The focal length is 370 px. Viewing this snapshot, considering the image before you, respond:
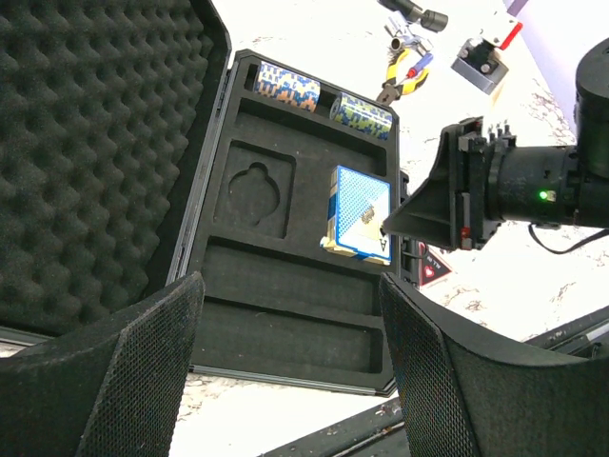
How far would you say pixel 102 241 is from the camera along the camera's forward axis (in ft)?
0.837

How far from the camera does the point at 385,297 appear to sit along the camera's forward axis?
0.462ft

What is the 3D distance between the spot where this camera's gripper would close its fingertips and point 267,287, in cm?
19.2

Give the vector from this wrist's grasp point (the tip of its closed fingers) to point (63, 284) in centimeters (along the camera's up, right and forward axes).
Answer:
(-1.2, -14.3, 7.8)

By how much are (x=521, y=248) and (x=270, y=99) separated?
0.421m

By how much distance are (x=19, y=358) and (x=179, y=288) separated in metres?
0.059

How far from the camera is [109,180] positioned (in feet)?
0.866

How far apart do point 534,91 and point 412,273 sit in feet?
1.830

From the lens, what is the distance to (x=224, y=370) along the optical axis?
0.933 feet

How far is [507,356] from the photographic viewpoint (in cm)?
6.7

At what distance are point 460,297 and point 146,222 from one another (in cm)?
37.5

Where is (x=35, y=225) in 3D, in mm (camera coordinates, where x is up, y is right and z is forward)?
(5, -158, 214)

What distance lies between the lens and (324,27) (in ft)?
1.804

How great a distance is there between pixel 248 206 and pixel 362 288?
137mm

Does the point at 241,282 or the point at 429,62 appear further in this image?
the point at 429,62

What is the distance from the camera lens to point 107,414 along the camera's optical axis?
0.079 metres

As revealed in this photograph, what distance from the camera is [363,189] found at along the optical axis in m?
0.381

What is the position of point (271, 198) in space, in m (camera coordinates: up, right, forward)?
(0.034, -0.036, 0.371)

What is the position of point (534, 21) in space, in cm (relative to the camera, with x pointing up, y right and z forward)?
(45.9, 49.1, 79.9)

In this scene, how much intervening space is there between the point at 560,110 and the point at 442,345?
865 mm

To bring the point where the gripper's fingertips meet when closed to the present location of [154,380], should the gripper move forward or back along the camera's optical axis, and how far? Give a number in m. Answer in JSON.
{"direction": "back", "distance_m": 0.046}

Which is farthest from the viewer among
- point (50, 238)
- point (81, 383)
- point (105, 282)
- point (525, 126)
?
point (525, 126)

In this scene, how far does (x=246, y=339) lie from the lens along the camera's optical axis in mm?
317

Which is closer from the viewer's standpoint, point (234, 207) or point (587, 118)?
point (587, 118)

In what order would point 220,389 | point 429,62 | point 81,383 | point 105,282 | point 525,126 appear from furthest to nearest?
point 525,126 → point 429,62 → point 220,389 → point 105,282 → point 81,383

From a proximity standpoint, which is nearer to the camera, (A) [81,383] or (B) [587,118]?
(A) [81,383]

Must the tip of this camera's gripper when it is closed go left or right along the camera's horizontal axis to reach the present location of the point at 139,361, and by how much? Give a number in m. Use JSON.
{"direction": "left", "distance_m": 0.036}
